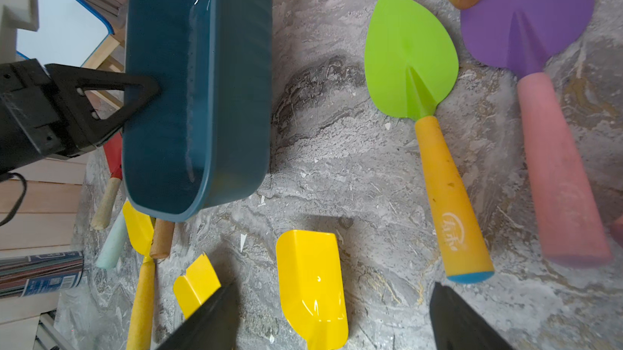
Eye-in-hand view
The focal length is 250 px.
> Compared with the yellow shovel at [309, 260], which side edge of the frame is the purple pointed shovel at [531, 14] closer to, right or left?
right
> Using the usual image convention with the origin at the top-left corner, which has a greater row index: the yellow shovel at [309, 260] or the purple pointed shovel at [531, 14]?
the yellow shovel
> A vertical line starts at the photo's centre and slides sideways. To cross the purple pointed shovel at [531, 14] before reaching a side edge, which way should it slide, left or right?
right
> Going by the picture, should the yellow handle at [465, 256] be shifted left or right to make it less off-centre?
left
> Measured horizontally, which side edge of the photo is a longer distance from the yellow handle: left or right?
left
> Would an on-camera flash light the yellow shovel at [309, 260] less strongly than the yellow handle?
yes
